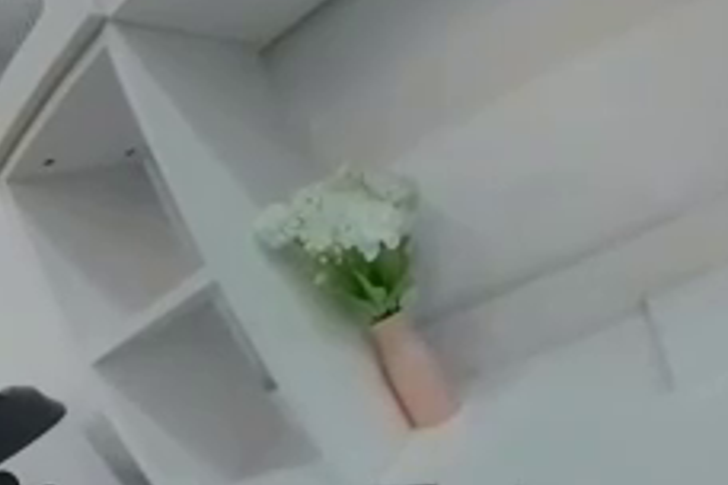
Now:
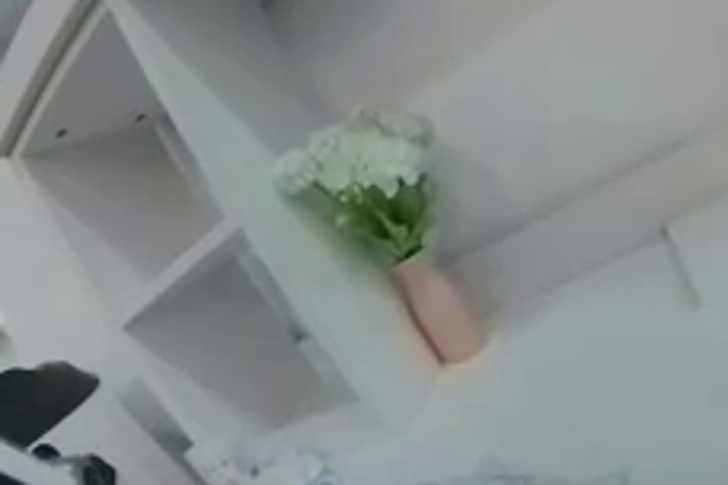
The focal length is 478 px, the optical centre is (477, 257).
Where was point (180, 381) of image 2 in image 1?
[145, 424]
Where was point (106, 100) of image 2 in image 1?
[96, 135]
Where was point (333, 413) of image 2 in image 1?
[296, 470]
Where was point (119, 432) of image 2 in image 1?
[81, 465]
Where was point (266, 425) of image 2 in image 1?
[228, 478]
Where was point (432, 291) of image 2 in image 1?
[407, 354]
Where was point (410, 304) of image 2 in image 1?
[384, 365]
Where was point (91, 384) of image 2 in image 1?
[56, 413]
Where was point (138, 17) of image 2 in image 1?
[133, 57]
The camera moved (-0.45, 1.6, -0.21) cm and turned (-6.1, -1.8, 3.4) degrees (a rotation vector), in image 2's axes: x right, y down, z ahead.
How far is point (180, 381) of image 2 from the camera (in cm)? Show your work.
In image 1: (145, 424)
Lens distortion: too large to triangulate
Estimated depth ~ 51.7 cm
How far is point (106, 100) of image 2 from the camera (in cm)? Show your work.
In image 1: (96, 135)
Lens distortion: too large to triangulate
Estimated depth ~ 47.2 cm
